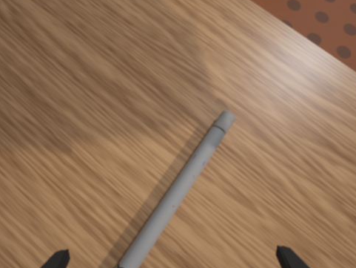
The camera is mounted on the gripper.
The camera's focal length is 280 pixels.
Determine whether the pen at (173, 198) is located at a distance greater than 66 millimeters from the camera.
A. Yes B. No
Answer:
A
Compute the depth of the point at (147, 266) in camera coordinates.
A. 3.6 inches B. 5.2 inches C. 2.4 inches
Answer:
B
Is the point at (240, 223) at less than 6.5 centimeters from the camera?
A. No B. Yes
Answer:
A
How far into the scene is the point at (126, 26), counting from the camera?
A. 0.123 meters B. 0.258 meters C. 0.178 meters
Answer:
C
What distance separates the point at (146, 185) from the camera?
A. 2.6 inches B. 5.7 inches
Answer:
B
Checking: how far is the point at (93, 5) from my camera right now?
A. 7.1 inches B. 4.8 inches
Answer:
A
